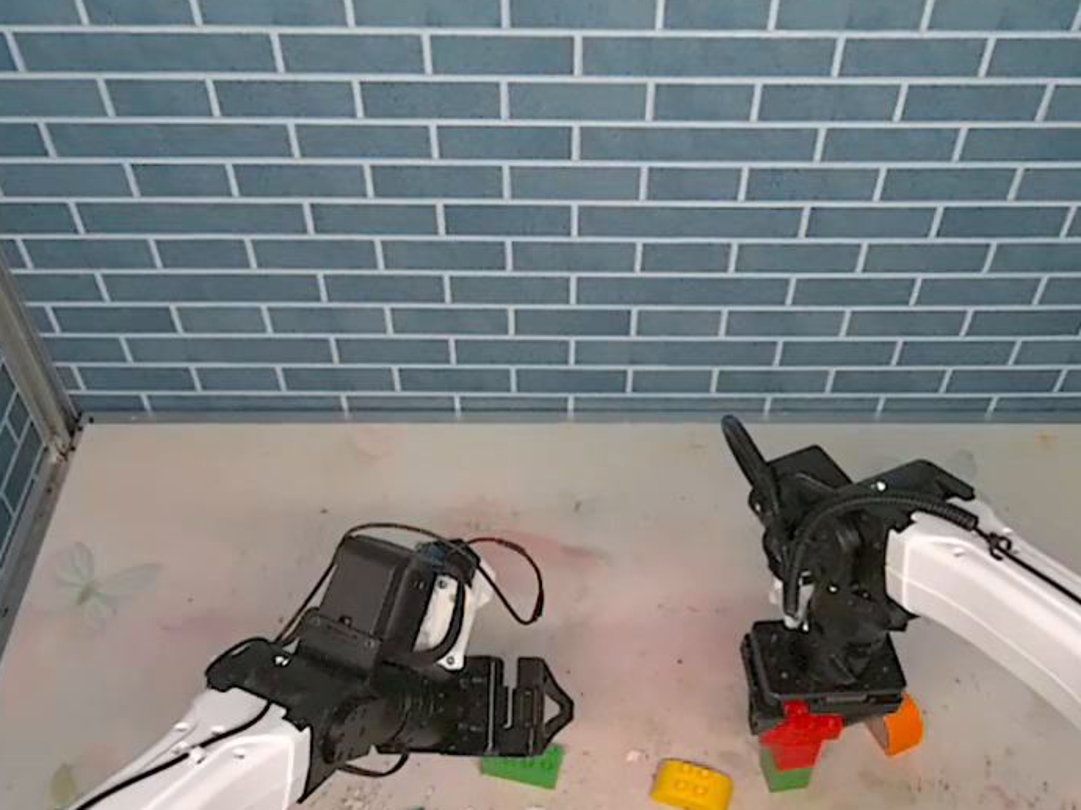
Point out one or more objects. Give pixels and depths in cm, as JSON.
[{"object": "yellow rounded lego brick", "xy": [680, 782], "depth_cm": 95.0}]
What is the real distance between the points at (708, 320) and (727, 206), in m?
0.137
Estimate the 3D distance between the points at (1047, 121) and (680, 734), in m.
0.623
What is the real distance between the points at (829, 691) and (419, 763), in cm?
29.1
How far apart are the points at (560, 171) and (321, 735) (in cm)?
61.9
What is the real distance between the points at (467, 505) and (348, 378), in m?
0.206
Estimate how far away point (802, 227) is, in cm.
108.9
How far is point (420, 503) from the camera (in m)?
1.174
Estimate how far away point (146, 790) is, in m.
0.527
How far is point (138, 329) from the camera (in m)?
1.180
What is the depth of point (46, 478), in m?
1.244
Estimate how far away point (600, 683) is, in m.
1.032
